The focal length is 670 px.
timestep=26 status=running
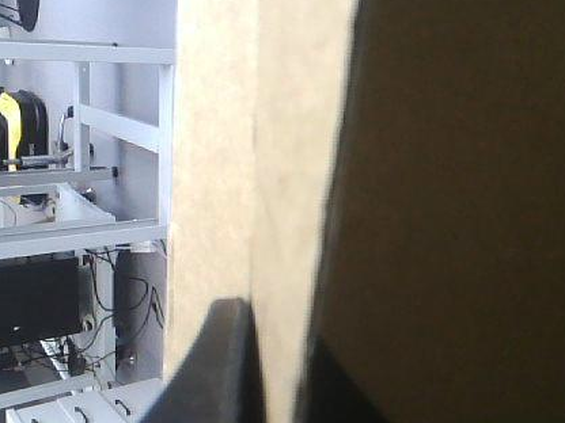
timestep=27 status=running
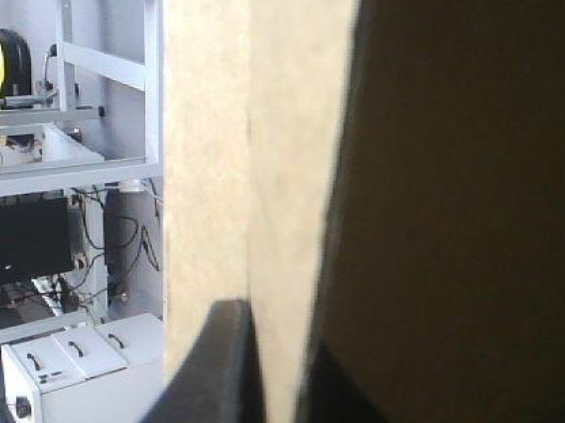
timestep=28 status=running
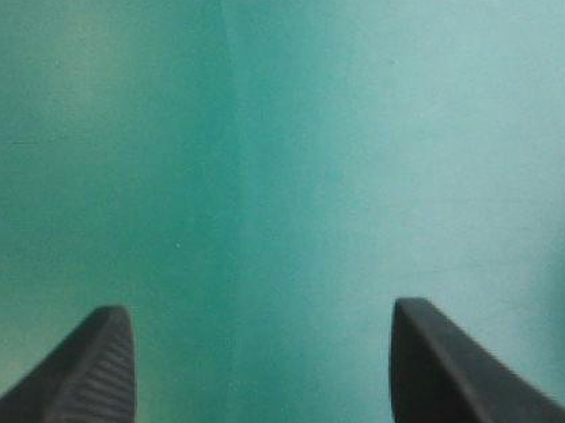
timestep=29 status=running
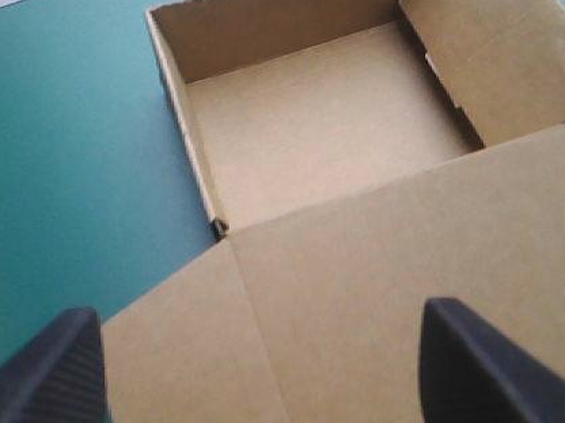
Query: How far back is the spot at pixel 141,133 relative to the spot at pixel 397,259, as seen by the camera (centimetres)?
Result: 17.6 cm.
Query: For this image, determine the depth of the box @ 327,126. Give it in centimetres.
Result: 51.1 cm.
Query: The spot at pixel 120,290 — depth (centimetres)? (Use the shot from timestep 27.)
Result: 276.1 cm.
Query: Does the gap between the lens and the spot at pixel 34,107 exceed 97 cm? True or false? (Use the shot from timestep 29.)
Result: False.
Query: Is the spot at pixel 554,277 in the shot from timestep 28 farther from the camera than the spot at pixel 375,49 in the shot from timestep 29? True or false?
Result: False.
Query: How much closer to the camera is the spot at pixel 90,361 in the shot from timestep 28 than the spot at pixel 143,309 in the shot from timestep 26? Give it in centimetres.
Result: 248.9 cm.
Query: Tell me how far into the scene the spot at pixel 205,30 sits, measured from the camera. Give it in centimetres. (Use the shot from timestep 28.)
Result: 33.7 cm.
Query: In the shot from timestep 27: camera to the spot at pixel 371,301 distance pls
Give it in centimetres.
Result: 18.8 cm.
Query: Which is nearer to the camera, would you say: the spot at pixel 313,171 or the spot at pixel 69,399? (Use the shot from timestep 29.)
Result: The spot at pixel 69,399.
